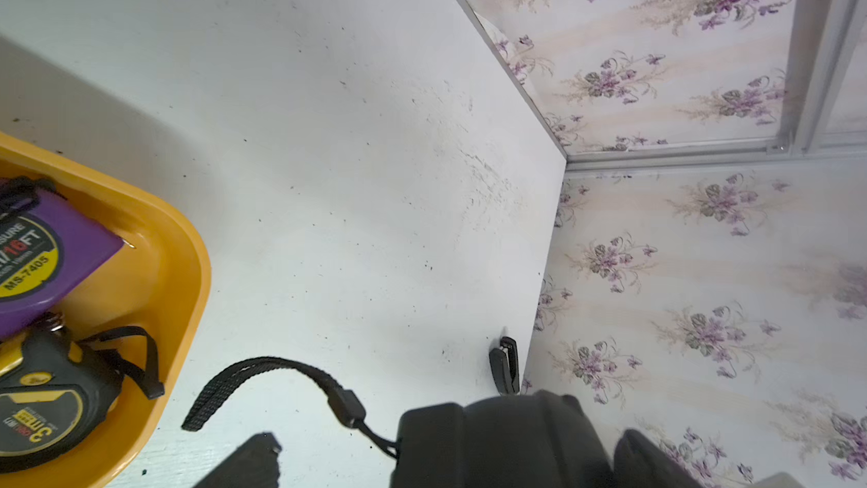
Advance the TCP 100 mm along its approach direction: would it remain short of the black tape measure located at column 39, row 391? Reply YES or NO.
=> NO
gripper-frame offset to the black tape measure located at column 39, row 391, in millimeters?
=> left: 216, down: 56, forward: 69
